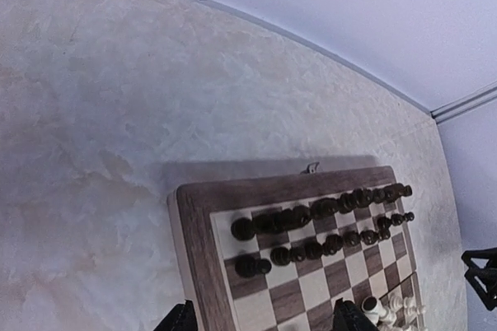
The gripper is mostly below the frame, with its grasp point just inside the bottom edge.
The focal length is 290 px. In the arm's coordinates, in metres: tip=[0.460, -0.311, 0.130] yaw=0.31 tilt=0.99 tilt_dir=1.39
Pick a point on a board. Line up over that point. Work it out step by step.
Board: pixel (255, 315)
Going straight down, the gripper lands at: (166, 297)
Error right in the image ≈ 0.058 m
Error up in the image ≈ -0.012 m
Image right, in the arm's axes = (cos(yaw), sin(yaw)) = (cos(0.31), sin(0.31)) = (0.952, 0.305)
Image up, in the arm's axes = (-sin(yaw), cos(yaw)) = (-0.305, 0.952)
Move = error right × image right + error up × image up = 0.058 × (0.952, 0.305) + (-0.012) × (-0.305, 0.952) = (0.059, 0.006) m
New position = tip + move = (0.460, -0.311) + (0.059, 0.006) = (0.519, -0.305) m
Distance to move = √(0.059² + 0.006²) = 0.059 m
Already lined up (within 0.02 m)? 0.059 ≥ 0.02, so no
